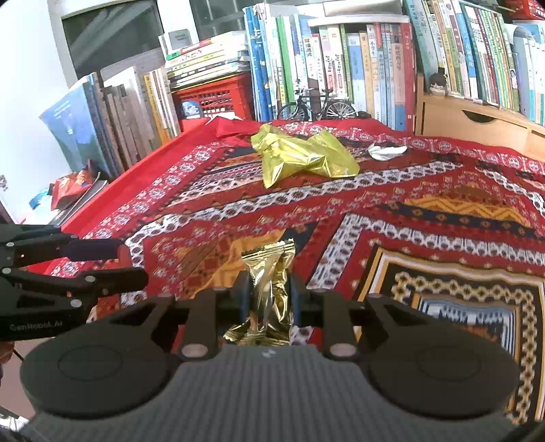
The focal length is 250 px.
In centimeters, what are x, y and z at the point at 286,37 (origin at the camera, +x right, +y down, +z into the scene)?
(3.6, -37.5, 43.1)

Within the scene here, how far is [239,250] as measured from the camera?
27.5 cm

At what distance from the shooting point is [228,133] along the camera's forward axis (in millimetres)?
510

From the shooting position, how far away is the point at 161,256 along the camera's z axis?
28.9 centimetres

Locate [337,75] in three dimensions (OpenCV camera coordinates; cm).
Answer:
(14.0, -29.4, 45.6)

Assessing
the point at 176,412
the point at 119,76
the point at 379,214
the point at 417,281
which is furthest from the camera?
the point at 119,76

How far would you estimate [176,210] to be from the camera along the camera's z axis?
359 mm

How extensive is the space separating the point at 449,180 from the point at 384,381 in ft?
1.192

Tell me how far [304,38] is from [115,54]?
58.0 cm

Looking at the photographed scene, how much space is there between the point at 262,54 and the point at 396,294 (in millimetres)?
506

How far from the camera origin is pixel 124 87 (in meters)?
0.464

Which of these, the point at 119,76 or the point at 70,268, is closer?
the point at 70,268

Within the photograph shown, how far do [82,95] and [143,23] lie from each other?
0.500 metres

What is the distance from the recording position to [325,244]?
25.8 centimetres

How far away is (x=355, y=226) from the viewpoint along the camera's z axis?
269 millimetres

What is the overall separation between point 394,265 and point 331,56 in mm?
434

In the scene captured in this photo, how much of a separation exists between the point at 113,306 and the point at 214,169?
0.285 metres

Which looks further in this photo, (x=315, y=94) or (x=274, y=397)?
(x=315, y=94)

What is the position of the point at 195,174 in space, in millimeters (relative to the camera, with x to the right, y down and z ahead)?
(-131, -76, 434)

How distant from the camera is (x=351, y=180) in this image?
1.113 ft

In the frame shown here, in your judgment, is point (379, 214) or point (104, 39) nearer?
point (379, 214)

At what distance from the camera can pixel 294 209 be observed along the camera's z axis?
312mm

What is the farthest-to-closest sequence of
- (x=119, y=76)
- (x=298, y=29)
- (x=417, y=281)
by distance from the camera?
1. (x=119, y=76)
2. (x=298, y=29)
3. (x=417, y=281)
